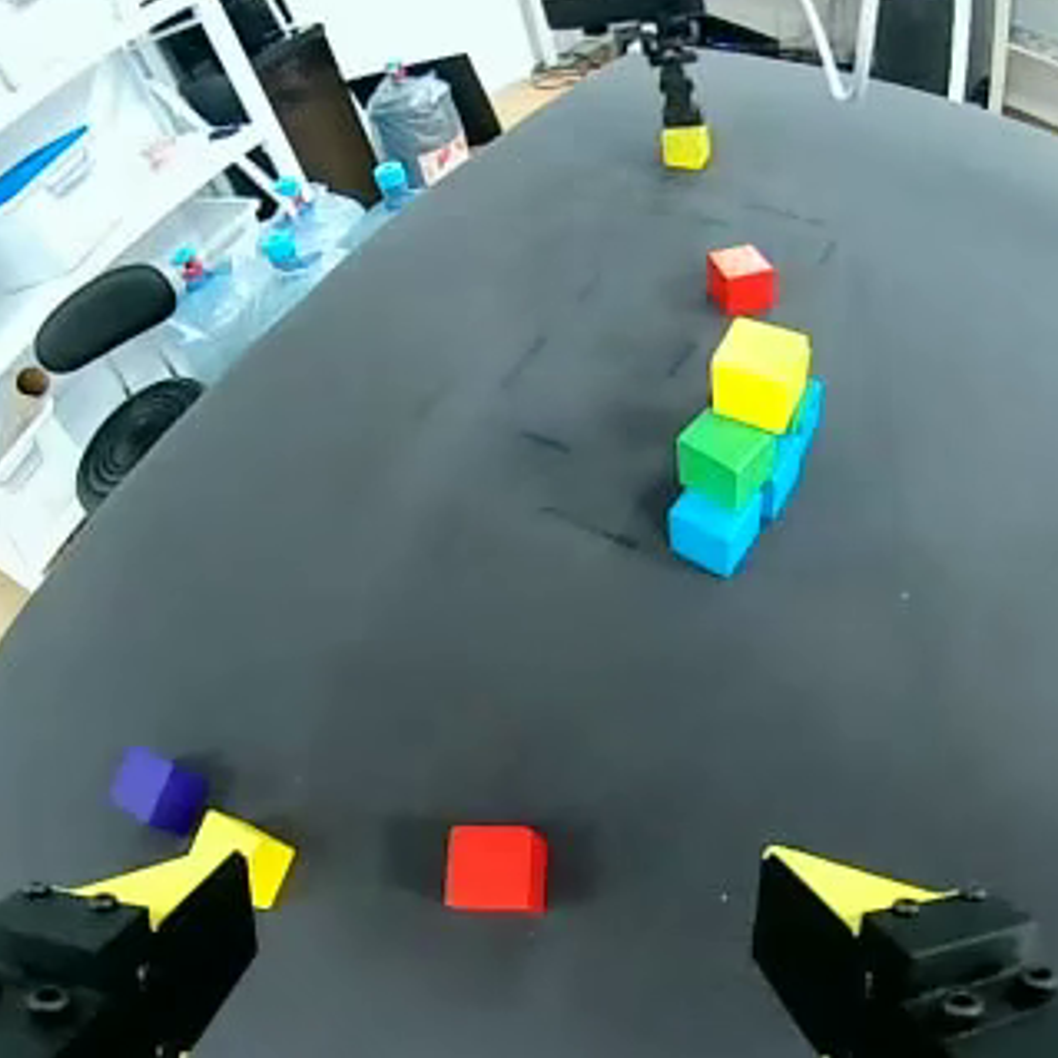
Planning a pinch grasp on the red cube at (492,860): how wide is it, in cm? Answer in JSON. Answer: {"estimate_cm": 3}
Estimate depth: the purple cube at (154,787). Answer in cm. Answer in JSON. Answer: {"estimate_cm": 28}
